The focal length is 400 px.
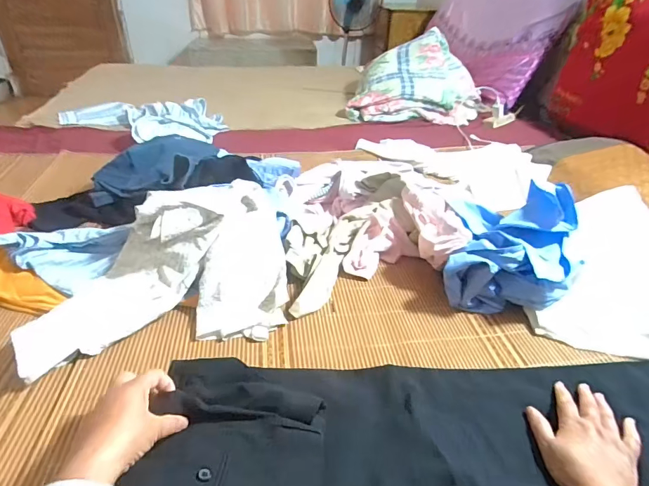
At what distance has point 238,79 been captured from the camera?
2.06 meters

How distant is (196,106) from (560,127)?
4.176 feet

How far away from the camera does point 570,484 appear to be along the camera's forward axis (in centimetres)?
44.3

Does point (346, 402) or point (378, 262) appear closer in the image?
point (346, 402)

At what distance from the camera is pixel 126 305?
2.108 ft

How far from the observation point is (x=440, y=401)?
532mm

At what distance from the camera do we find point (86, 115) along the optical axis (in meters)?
1.49

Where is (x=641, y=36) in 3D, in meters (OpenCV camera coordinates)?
(0.893, -0.582, 1.132)

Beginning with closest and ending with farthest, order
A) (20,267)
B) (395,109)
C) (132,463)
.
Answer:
(132,463) → (20,267) → (395,109)

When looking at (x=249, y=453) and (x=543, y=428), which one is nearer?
(x=249, y=453)

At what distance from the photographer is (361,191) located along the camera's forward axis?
956 millimetres

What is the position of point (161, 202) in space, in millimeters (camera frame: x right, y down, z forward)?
(-275, -68, 680)

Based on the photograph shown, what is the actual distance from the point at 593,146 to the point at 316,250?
853mm

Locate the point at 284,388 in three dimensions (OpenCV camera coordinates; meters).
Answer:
(-0.051, 0.188, 0.518)

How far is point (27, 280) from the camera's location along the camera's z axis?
2.199ft

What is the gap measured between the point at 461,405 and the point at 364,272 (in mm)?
308

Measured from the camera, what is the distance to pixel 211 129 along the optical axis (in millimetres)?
1318

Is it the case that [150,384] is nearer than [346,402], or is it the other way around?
[150,384]

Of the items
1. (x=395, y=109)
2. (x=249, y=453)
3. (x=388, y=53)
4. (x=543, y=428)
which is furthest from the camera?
(x=388, y=53)

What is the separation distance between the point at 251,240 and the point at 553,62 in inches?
65.52

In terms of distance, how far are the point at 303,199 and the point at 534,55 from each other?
1.23 metres

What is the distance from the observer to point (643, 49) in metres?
1.12

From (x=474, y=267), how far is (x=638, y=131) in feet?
2.93
